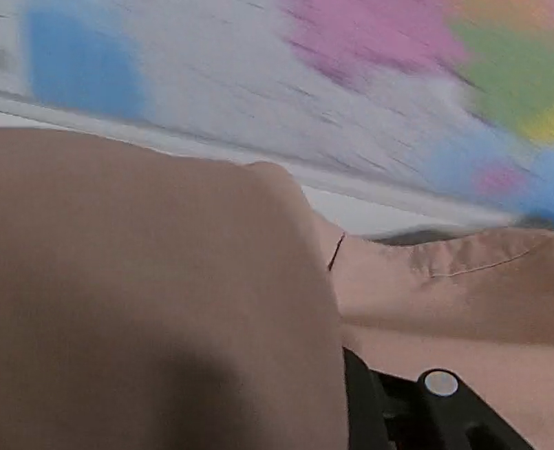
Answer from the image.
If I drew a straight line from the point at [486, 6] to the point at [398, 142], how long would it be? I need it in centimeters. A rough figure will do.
10

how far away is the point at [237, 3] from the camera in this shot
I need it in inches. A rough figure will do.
9

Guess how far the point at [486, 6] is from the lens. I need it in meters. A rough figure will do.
0.20

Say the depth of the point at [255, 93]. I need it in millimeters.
255

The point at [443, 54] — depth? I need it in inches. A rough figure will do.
9

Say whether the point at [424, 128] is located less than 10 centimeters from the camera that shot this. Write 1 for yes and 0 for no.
0

